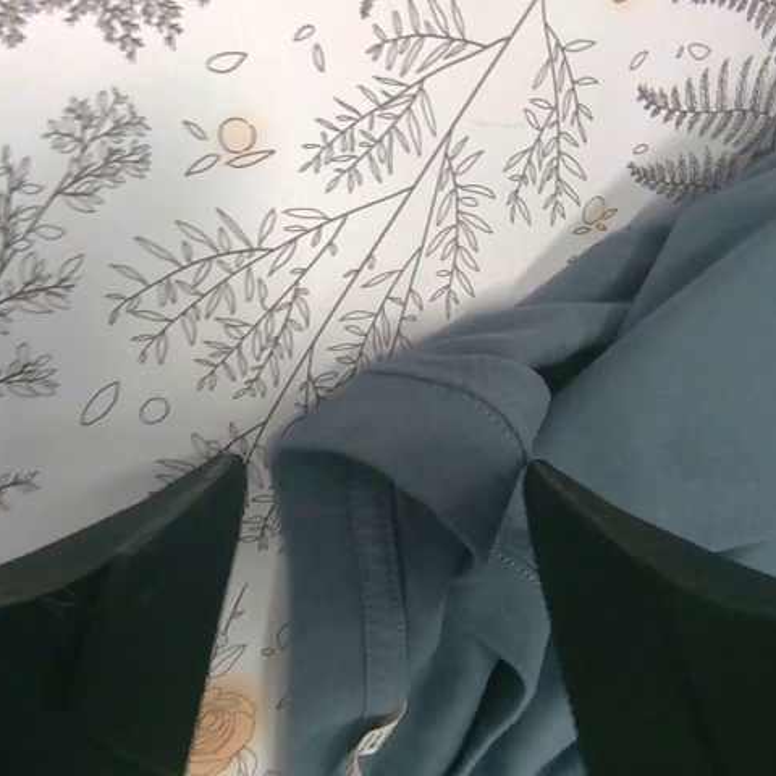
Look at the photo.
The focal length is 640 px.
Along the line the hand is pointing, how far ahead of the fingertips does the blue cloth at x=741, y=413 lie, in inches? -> 0.8 in
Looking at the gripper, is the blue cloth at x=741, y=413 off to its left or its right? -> right
